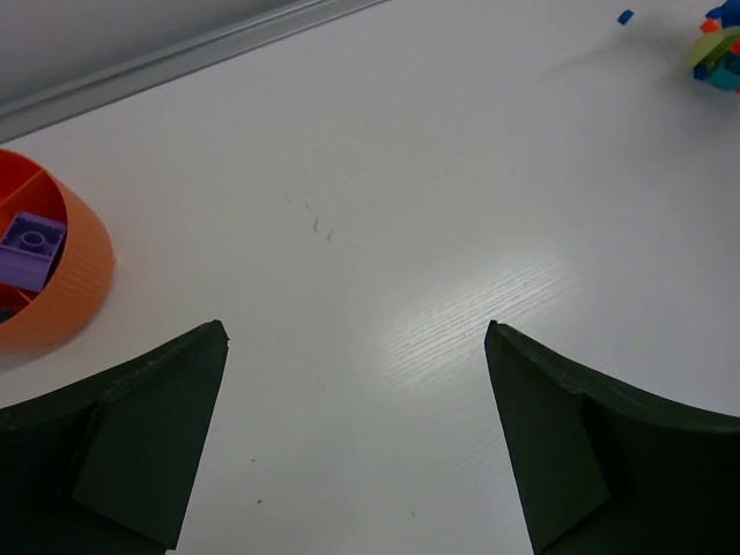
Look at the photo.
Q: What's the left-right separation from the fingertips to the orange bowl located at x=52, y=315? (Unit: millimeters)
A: left 235 mm
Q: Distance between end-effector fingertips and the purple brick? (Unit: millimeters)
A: 295 mm
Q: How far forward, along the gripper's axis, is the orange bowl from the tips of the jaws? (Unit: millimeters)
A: 116 mm
